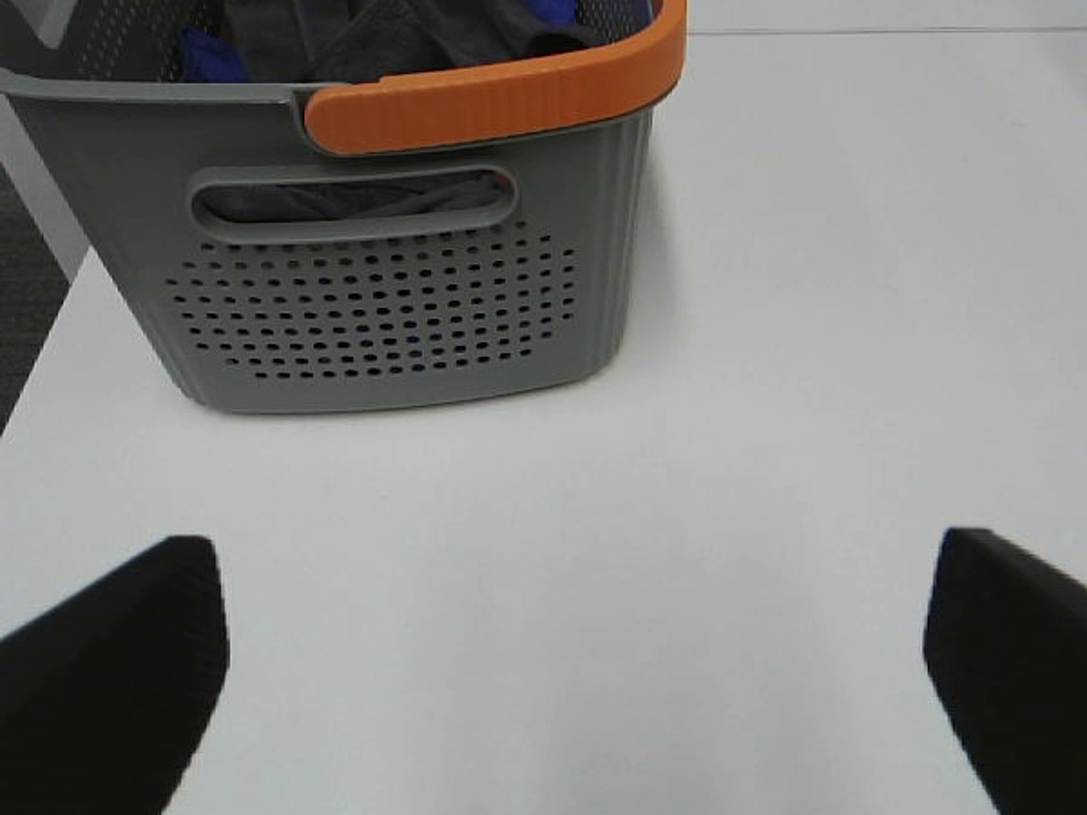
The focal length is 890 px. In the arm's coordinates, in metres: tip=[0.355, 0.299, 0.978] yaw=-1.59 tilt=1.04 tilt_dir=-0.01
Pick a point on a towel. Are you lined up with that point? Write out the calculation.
Towel: pixel (370, 31)
Going straight down, the gripper lands: below the image
Offset right in the image: about -0.104 m
Offset up in the image: about 0.369 m
Image right, in the arm's axes = (cos(yaw), sin(yaw)) = (cos(-1.59), sin(-1.59)) = (-0.019, -1.000)
Image up, in the arm's axes = (-sin(yaw), cos(yaw)) = (1.000, -0.019)
Move = offset right * image right + offset up * image up = -0.104 * (-0.019, -1.000) + 0.369 * (1.000, -0.019) = (0.371, 0.097) m
Target = tip + move = (0.355, 0.299) + (0.371, 0.097) = (0.726, 0.396) m
Length of the move = sqrt(0.371^2 + 0.097^2) = 0.383 m
Lined up (within 0.02 m)? 0.383 >= 0.02, so no
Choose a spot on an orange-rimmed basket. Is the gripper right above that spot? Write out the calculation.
Orange-rimmed basket: pixel (490, 116)
Going straight down, the gripper lands: below the image
Offset right in the image: about -0.030 m
Offset up in the image: about 0.209 m
Image right, in the arm's axes = (cos(yaw), sin(yaw)) = (cos(-1.59), sin(-1.59)) = (-0.019, -1.000)
Image up, in the arm's axes = (-sin(yaw), cos(yaw)) = (1.000, -0.019)
Move = offset right * image right + offset up * image up = -0.030 * (-0.019, -1.000) + 0.209 * (1.000, -0.019) = (0.210, 0.026) m
Target = tip + move = (0.355, 0.299) + (0.210, 0.026) = (0.565, 0.325) m
Length of the move = sqrt(0.210^2 + 0.026^2) = 0.212 m
Lined up (within 0.02 m)? 0.212 >= 0.02, so no
